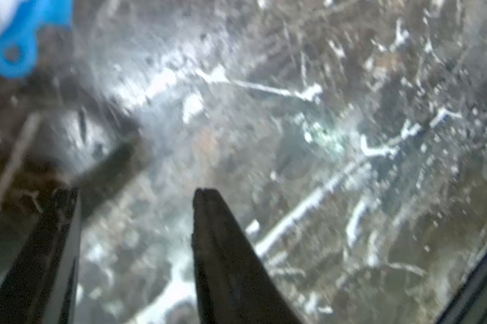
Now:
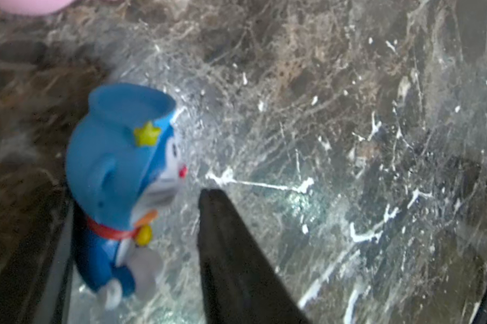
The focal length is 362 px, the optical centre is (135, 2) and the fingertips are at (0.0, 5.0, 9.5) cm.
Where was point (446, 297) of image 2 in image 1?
[464, 217]
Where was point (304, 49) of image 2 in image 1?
out of view
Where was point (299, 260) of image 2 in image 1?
[299, 168]
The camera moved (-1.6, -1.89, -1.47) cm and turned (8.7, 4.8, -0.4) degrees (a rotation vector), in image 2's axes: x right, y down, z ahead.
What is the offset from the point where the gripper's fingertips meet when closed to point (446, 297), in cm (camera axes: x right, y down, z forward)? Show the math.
In image 1: (464, 217)
Lens distortion: small, but non-square pixels can throw off triangulation
Depth by eye: about 22.9 cm
Right of the camera: about 19.8 cm
Down from the camera: about 17.6 cm
Offset = (right, down, depth) - fingertips = (19.8, 17.6, 22.9) - (0.0, 5.0, 9.5) = (19.8, 12.6, 13.4) cm
Between the fingers? no
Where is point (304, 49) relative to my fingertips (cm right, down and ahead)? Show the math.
In image 1: out of view, so can't triangulate
Depth by eye: about 15.5 cm
Right of the camera = (x - centre x) * depth / focal length = (304 - 135) * 15.5 / 362 = 7.2 cm
Down from the camera = (y - centre y) * depth / focal length = (49 - 2) * 15.5 / 362 = 2.0 cm
Offset = (right, down, depth) - fingertips = (7.2, 2.0, 15.5) - (0.0, 5.0, 9.5) = (7.2, -3.0, 6.0) cm
Between the fingers? no
